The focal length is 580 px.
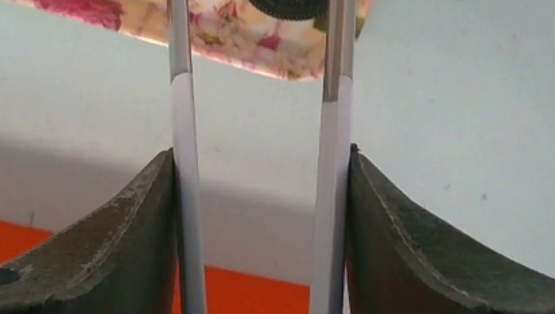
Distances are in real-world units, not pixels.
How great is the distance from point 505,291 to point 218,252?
0.213 metres

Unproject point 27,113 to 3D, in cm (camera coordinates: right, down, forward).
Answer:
(-10.7, -1.9, 24.5)

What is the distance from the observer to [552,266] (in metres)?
0.287

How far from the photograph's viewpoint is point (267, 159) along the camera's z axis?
25.9 cm

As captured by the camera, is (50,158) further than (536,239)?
No

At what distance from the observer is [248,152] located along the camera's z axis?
0.257 metres

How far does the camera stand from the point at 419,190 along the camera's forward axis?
268 mm

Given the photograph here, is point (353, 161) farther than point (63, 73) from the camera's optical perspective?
No

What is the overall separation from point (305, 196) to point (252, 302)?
51mm

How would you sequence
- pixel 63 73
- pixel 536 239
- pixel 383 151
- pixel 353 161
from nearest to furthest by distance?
1. pixel 353 161
2. pixel 63 73
3. pixel 383 151
4. pixel 536 239

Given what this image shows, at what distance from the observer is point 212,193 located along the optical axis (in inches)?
10.35

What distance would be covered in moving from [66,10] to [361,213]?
0.508ft

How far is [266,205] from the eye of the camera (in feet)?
0.874

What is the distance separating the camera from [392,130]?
10.14 inches

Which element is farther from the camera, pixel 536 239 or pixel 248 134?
pixel 536 239

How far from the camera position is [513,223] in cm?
27.7

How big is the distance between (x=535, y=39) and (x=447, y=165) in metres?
0.066

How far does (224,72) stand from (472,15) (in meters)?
0.107

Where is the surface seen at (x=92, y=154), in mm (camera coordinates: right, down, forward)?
(-81, -1, 253)

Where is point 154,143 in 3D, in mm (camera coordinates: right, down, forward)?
(-54, -6, 253)

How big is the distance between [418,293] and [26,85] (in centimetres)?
21.2

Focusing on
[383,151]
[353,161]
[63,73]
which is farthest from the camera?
[383,151]

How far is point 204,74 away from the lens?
0.243 m
